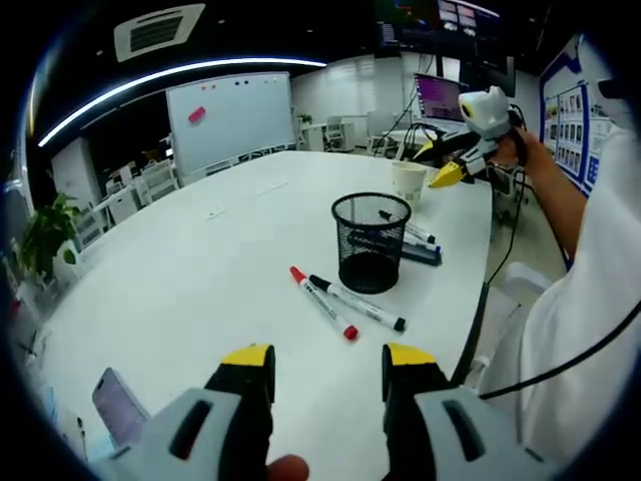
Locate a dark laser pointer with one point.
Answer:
(423, 255)

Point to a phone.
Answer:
(119,407)

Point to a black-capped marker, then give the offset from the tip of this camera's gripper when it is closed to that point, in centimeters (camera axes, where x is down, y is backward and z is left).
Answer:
(358, 303), offset (1.7, -10.6, -3.6)

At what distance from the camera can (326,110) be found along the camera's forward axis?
4.933 meters

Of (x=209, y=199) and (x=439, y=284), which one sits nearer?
(x=439, y=284)

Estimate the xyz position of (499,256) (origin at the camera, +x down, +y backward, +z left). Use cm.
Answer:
(10.3, -134.9, -144.8)

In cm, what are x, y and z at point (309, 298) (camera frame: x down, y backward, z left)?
(6.8, -25.7, 2.3)

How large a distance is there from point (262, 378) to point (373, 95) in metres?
5.400

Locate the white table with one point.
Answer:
(190, 292)

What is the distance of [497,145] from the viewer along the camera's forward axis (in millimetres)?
213

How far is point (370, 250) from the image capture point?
0.709ft

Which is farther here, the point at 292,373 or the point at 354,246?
the point at 354,246

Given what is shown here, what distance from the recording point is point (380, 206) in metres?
0.265

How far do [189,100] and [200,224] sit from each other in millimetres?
1029

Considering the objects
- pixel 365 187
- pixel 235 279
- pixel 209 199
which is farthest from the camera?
pixel 209 199

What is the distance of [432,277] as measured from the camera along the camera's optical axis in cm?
26.4

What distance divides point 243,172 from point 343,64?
5.321 metres

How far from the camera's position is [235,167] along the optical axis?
101.9 centimetres

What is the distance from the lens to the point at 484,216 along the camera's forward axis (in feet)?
1.267

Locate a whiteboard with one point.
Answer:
[230, 117]

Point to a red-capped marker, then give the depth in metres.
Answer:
[321, 303], 0.236 metres

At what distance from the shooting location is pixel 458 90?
65.5 centimetres

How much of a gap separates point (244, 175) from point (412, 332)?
0.860 m
